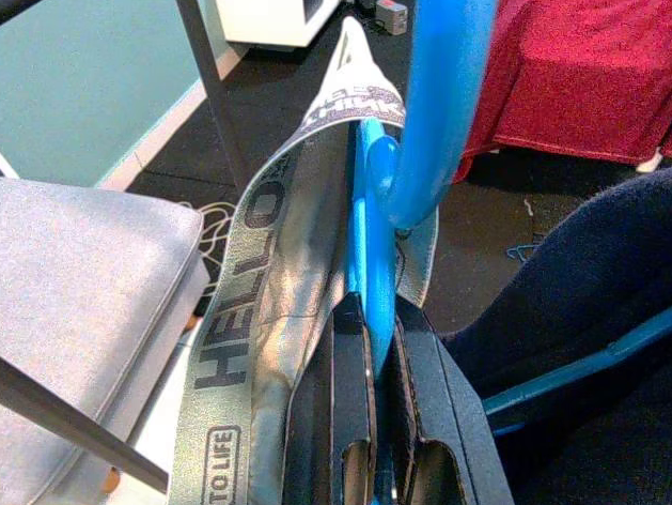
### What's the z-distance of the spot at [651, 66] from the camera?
37.1 inches

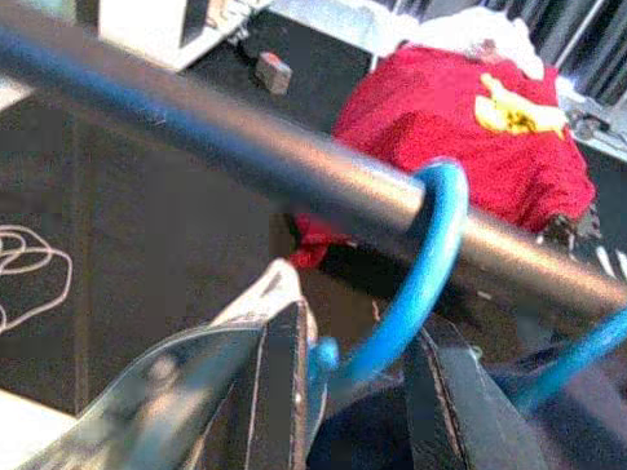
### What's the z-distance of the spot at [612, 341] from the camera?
4.2 inches

